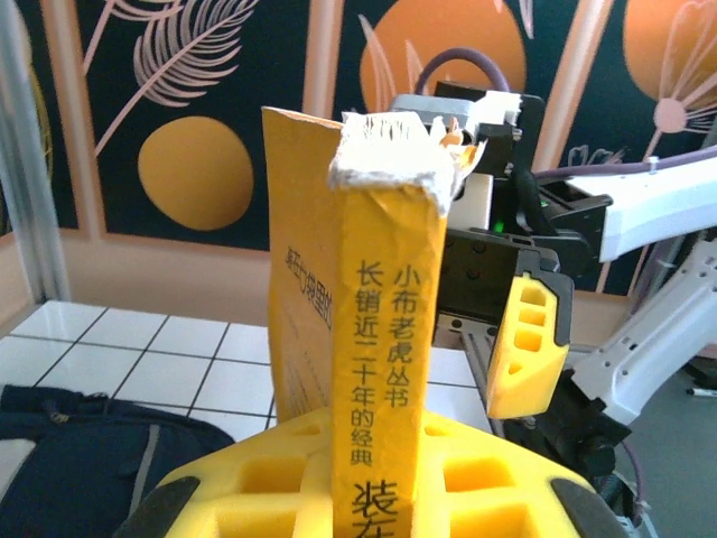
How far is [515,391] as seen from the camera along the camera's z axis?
0.16 m

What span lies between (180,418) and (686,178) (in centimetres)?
52.0

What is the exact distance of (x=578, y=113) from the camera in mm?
657

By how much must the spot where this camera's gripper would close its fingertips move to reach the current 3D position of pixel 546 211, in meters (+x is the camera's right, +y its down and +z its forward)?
(0.132, -0.076, 0.216)

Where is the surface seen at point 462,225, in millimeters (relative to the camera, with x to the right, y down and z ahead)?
(57, -25, 238)

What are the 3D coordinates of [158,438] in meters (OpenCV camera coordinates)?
(-0.194, 0.164, 0.431)

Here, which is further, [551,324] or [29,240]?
[29,240]

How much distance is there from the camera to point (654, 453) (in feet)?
1.98

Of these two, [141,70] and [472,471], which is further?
[141,70]

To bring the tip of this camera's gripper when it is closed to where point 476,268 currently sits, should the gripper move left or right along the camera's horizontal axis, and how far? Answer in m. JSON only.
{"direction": "right", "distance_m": 0.059}

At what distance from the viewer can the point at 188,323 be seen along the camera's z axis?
0.72 meters

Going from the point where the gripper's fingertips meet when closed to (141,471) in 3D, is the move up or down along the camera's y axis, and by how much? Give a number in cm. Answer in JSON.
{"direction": "down", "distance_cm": 14.6}

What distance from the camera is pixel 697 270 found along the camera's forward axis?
0.41m

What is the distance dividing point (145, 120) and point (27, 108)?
162 millimetres

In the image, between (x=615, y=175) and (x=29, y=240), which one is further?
(x=29, y=240)

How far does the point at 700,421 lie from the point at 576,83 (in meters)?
0.55

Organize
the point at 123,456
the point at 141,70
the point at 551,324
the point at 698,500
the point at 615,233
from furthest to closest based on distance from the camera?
the point at 141,70
the point at 698,500
the point at 123,456
the point at 615,233
the point at 551,324

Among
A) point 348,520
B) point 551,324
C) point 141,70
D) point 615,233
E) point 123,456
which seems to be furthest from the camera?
point 141,70

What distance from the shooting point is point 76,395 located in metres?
0.50

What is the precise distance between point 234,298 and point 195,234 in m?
0.13

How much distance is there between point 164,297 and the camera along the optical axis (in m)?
0.77

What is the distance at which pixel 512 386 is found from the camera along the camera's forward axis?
0.532ft

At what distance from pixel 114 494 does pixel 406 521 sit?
419mm

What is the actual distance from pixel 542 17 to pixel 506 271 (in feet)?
1.79

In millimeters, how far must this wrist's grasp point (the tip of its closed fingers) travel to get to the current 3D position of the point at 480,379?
644

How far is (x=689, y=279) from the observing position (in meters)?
0.41

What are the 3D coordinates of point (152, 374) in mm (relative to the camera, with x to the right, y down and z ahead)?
(-279, 142, 605)
